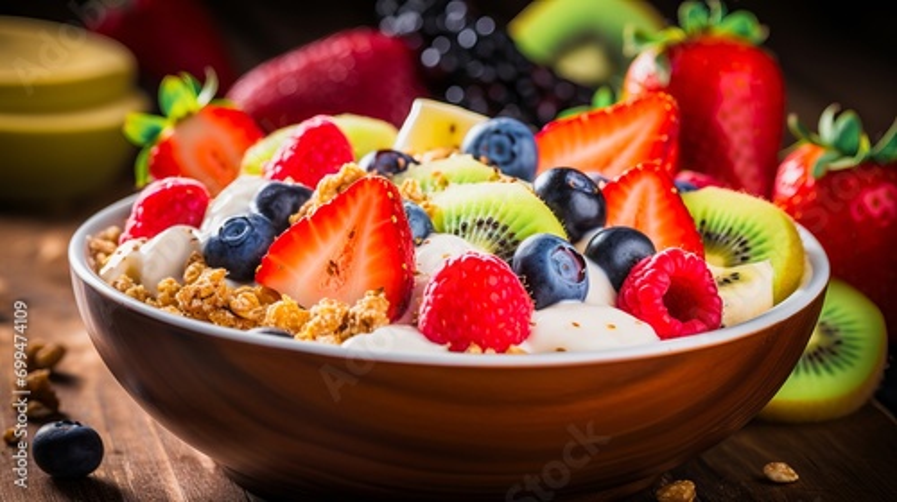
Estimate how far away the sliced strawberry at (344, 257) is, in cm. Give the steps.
Opposite edges: (255, 274), (414, 274)
Physical size ≈ 3.5 cm
Apparent size = 414 - 255 = 159 px
Focal length ≈ 2580 px
Distance = focal length * physical size / apparent size = 2580 * 3.5 / 159 = 56.8 cm
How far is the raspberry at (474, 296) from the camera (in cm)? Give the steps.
Opposite edges: (419, 304), (533, 304)
Physical size ≈ 2.4 cm
Apparent size = 533 - 419 = 114 px
Distance = focal length * physical size / apparent size = 2580 * 2.4 / 114 = 54.3 cm
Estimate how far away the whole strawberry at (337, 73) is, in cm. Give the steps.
Opposite edges: (226, 96), (423, 86)
Physical size ≈ 6.2 cm
Apparent size = sqrt((423 - 226)^2 + (96 - 86)^2) = 197 px
Distance = focal length * physical size / apparent size = 2580 * 6.2 / 197 = 81.2 cm
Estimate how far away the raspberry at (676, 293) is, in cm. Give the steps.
Opposite edges: (616, 303), (722, 303)
Physical size ≈ 2.3 cm
Apparent size = 722 - 616 = 106 px
Distance = focal length * physical size / apparent size = 2580 * 2.3 / 106 = 56.0 cm
